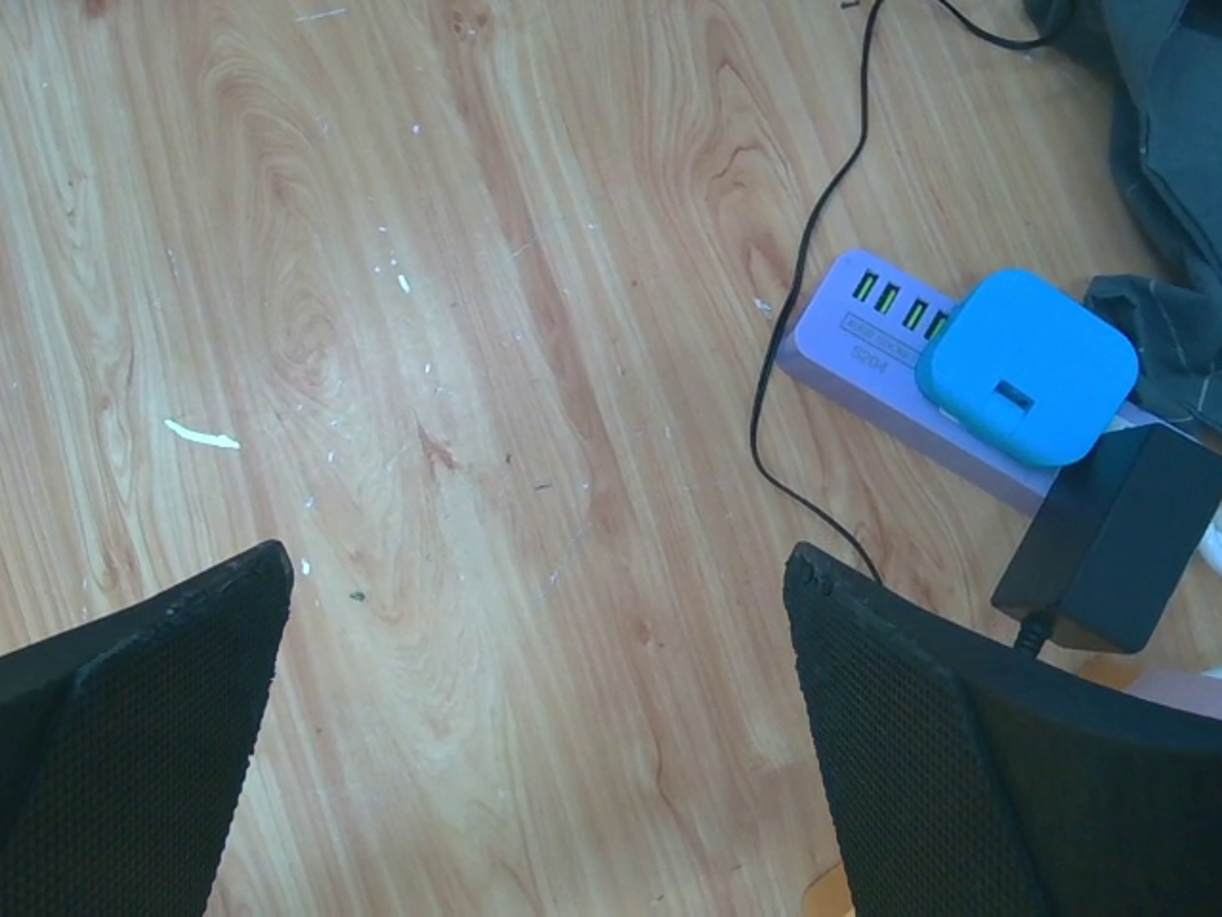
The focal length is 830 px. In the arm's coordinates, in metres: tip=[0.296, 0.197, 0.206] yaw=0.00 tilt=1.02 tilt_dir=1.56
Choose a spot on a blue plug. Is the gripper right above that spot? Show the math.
Blue plug: pixel (1028, 363)
Spot straight below the gripper: (545, 571)
Gap right in the image ≈ 0.173 m
Gap up in the image ≈ 0.073 m
Image right, in the arm's axes = (cos(yaw), sin(yaw)) = (cos(0.00), sin(0.00)) = (1.000, 0.000)
Image up, in the arm's axes = (-sin(yaw), cos(yaw)) = (0.000, 1.000)
Move = gap right * image right + gap up * image up = 0.173 * (1.000, 0.000) + 0.073 * (0.000, 1.000) = (0.173, 0.073) m
Goal = tip + move = (0.296, 0.197) + (0.173, 0.073) = (0.469, 0.270) m
Length of the move = sqrt(0.173^2 + 0.073^2) = 0.188 m
Lined up (within 0.02 m)? 0.188 >= 0.02, so no
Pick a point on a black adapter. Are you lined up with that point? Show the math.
Black adapter: pixel (1129, 507)
Spot straight below the gripper: (545, 571)
Gap right in the image ≈ 0.186 m
Gap up in the image ≈ 0.019 m
Image right, in the arm's axes = (cos(yaw), sin(yaw)) = (cos(0.00), sin(0.00)) = (1.000, 0.000)
Image up, in the arm's axes = (-sin(yaw), cos(yaw)) = (0.000, 1.000)
Move = gap right * image right + gap up * image up = 0.186 * (1.000, 0.000) + 0.019 * (0.000, 1.000) = (0.186, 0.019) m
Goal = tip + move = (0.296, 0.197) + (0.186, 0.019) = (0.482, 0.216) m
Length of the move = sqrt(0.186^2 + 0.019^2) = 0.187 m
Lined up (within 0.02 m)? 0.187 >= 0.02, so no
